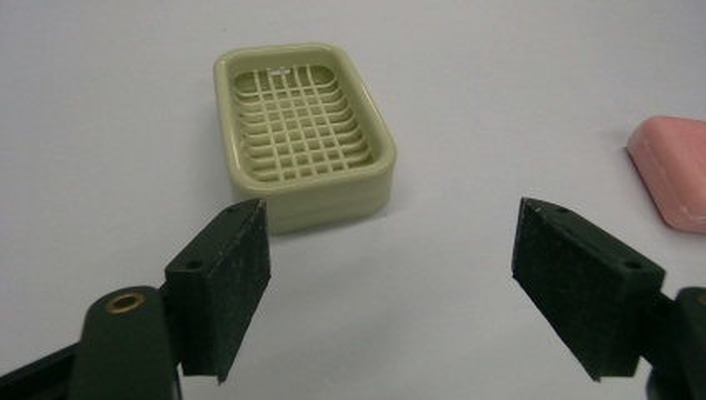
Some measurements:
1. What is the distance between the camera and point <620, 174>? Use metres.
I'd say 0.233 m.
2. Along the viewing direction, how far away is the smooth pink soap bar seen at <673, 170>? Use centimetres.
Approximately 20.7 cm.
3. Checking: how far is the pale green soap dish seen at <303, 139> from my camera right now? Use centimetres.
I'd say 20.4 cm.
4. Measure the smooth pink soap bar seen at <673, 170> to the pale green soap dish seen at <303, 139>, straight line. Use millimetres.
That's roughly 214 mm.
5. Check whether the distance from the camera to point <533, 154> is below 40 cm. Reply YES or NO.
YES
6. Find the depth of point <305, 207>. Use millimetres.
Roughly 174 mm.
